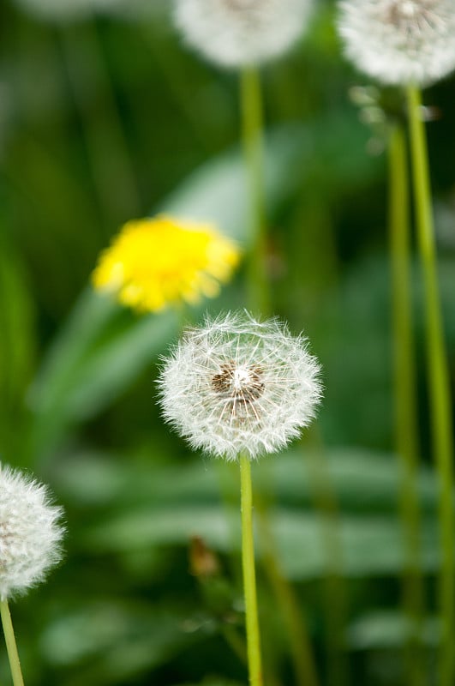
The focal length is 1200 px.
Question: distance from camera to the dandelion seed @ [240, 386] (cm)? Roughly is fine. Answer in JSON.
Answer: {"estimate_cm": 31}

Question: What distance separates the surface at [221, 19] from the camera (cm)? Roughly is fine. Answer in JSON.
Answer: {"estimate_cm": 46}

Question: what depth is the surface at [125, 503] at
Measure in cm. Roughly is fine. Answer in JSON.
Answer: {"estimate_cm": 48}

